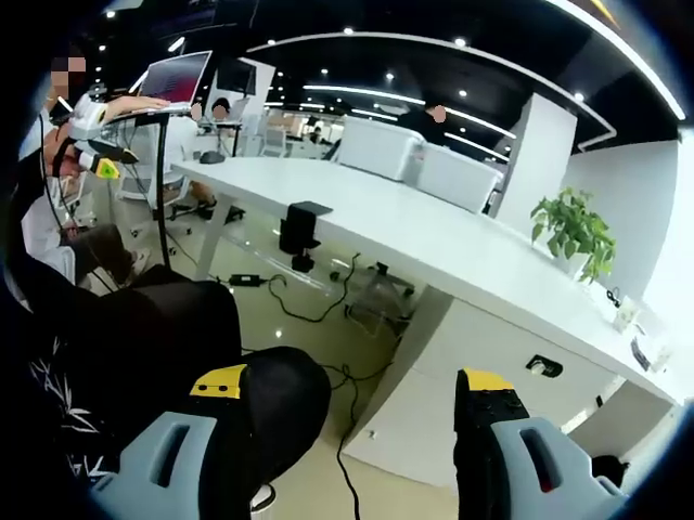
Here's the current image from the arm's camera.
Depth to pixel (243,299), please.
112.1 centimeters

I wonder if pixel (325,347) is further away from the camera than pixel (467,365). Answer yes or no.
Yes

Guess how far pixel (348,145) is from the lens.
110.8 centimeters

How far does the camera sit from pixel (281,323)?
107.0 centimeters

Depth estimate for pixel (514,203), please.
241.6 centimeters

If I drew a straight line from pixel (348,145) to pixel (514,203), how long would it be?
247.6 centimeters

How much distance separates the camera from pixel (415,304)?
148.8 centimeters

